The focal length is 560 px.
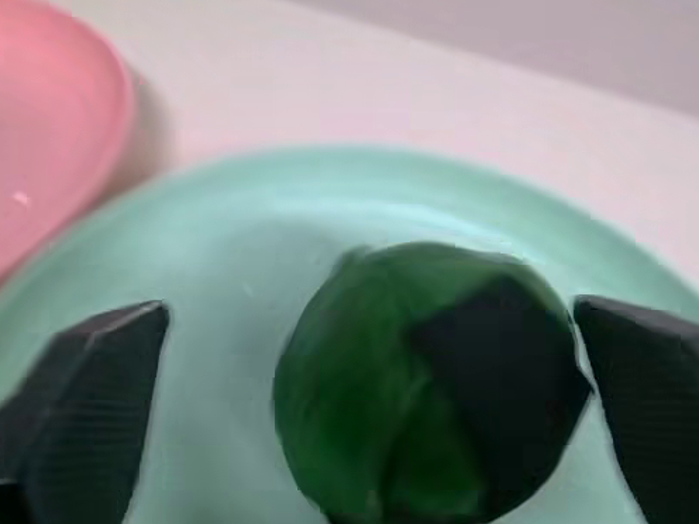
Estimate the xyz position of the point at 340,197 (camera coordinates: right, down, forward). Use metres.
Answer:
(-0.003, -0.021, 0.183)

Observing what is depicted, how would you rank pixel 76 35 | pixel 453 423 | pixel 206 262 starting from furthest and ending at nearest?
pixel 76 35
pixel 206 262
pixel 453 423

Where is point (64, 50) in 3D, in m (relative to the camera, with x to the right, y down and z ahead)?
(-0.110, -0.082, 0.210)

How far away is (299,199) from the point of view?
0.591 feet

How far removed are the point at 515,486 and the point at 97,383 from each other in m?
0.06

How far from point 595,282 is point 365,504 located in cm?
11.3

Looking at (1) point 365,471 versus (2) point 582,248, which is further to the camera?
(2) point 582,248

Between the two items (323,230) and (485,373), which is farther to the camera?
(323,230)

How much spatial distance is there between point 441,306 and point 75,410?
0.170ft

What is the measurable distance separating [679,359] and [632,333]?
0.01 m

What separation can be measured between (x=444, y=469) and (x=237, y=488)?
0.05 meters

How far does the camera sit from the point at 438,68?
27.2 centimetres

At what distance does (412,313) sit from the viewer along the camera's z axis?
0.08m

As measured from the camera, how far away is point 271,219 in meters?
0.17

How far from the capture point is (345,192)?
18.3 centimetres

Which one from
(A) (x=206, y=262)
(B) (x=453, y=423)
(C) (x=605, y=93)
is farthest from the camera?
(C) (x=605, y=93)

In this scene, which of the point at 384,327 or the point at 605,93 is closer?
the point at 384,327

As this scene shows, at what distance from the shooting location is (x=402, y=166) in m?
0.18

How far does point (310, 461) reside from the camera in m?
0.09

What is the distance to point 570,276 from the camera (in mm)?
168

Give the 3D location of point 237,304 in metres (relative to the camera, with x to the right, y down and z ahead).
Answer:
(-0.031, 0.012, 0.153)

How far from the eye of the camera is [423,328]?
0.268ft

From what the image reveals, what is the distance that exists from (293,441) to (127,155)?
0.14 metres
